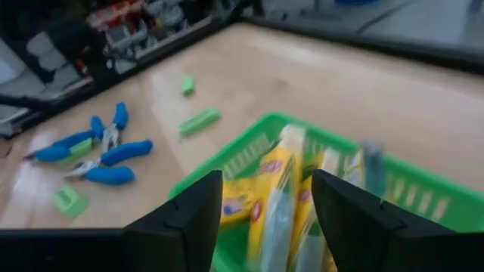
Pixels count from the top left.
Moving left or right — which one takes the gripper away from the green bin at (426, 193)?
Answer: Left
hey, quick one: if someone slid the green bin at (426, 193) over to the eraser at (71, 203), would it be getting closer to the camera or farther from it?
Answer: Farther
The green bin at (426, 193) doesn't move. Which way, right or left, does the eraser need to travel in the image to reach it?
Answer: Right
